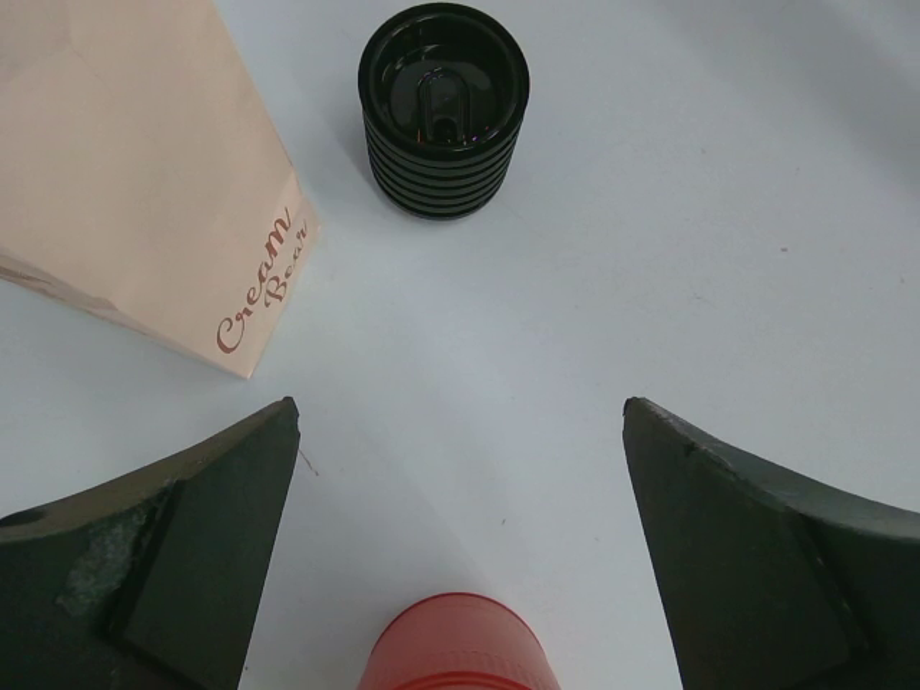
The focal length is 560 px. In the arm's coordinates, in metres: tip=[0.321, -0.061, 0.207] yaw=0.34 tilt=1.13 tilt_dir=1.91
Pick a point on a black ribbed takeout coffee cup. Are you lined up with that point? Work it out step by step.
Black ribbed takeout coffee cup: at (443, 108)
Spot straight below the gripper: (464, 459)
Gap right in the picture ≈ -0.010 m
Gap up in the picture ≈ 0.183 m
Picture right, in the arm's axes = (cos(yaw), sin(yaw)) = (cos(0.34), sin(0.34)) = (0.943, 0.333)
Picture up, in the arm's axes = (-sin(yaw), cos(yaw)) = (-0.333, 0.943)
Move = gap right · picture right + gap up · picture up = -0.010 · (0.943, 0.333) + 0.183 · (-0.333, 0.943) = (-0.070, 0.169) m
Goal = tip + move = (0.321, -0.061) + (-0.070, 0.169) = (0.251, 0.108) m
Length of the move = √((-0.070)² + 0.169²) = 0.183 m
Lined up (within 0.02 m)? 0.183 ≥ 0.02, so no
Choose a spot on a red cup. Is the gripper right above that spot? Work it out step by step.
Red cup: at (457, 649)
Spot straight below the gripper: (464, 459)
Gap right in the picture ≈ -0.002 m
Gap up in the picture ≈ -0.081 m
Picture right, in the arm's axes = (cos(yaw), sin(yaw)) = (cos(0.34), sin(0.34)) = (0.943, 0.333)
Picture up, in the arm's axes = (-sin(yaw), cos(yaw)) = (-0.333, 0.943)
Move = gap right · picture right + gap up · picture up = -0.002 · (0.943, 0.333) + (-0.081) · (-0.333, 0.943) = (0.025, -0.077) m
Goal = tip + move = (0.321, -0.061) + (0.025, -0.077) = (0.346, -0.138) m
Length of the move = √(0.025² + (-0.077)²) = 0.081 m
Lined up (within 0.02 m)? 0.081 ≥ 0.02, so no
